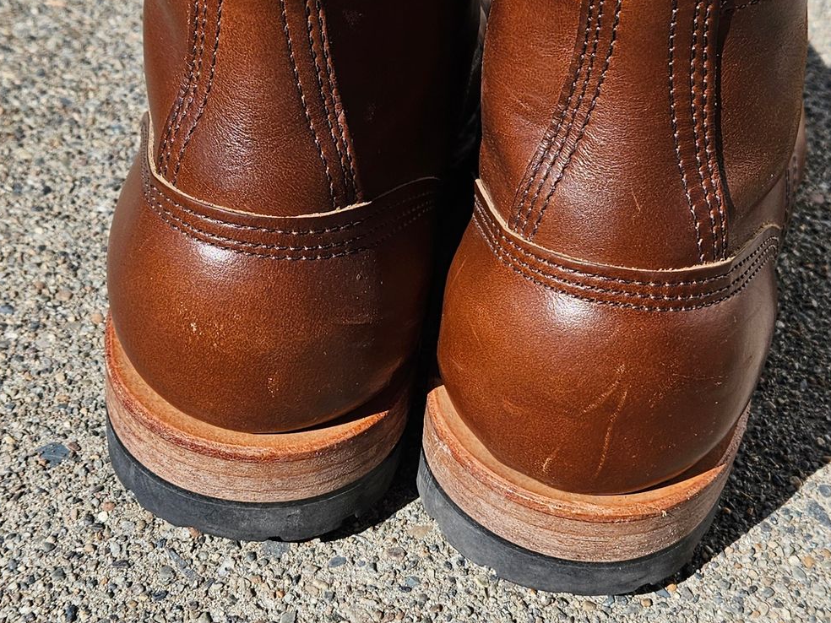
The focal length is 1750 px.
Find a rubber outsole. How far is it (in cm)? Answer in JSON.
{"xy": [545, 564], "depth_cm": 44.0}
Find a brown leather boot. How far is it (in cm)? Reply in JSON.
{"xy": [632, 133], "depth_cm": 39.3}
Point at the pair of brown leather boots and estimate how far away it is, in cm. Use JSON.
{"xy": [398, 106], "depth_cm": 42.6}
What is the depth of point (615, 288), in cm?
40.7
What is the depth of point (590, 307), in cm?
40.8
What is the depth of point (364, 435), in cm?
44.6
